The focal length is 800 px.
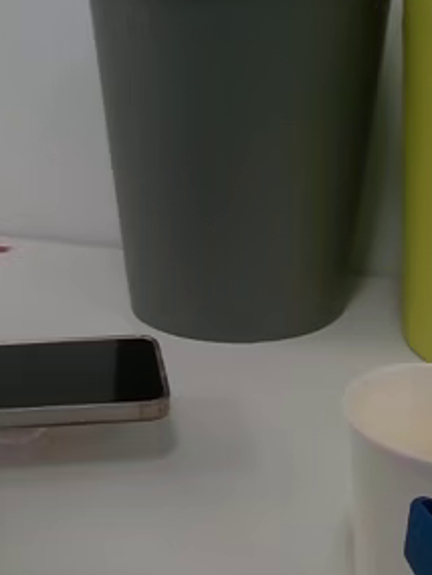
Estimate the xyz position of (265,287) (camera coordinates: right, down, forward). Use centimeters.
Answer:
(3.0, 0.0, 51.8)

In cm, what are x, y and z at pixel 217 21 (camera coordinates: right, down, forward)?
(0.0, -14.7, 44.3)

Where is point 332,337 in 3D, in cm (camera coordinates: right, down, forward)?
(7.5, 3.4, 53.9)

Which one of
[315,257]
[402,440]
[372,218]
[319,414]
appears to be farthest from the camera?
[372,218]

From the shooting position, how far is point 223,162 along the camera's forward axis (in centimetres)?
48.0

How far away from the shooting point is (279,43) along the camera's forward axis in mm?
449

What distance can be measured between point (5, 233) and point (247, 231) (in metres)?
0.362

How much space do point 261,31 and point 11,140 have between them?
1.204ft

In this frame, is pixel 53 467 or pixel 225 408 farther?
pixel 225 408

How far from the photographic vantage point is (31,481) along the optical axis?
37.3 cm

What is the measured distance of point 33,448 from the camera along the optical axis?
0.400 meters

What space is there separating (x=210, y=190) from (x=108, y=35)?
0.115 metres

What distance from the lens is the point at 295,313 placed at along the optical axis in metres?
0.535

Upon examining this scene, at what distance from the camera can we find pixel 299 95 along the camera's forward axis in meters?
0.467

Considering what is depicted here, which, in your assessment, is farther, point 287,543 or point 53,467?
point 53,467

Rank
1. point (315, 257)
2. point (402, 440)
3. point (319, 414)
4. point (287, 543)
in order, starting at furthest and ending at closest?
point (315, 257) → point (319, 414) → point (287, 543) → point (402, 440)

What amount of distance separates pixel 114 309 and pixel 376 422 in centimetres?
32.9

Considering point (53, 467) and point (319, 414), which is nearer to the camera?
point (53, 467)

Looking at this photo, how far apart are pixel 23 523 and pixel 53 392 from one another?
0.065 meters

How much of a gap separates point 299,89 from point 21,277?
11.89 inches

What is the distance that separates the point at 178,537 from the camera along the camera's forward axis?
0.337 m

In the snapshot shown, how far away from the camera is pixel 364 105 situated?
509mm

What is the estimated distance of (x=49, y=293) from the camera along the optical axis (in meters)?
0.617
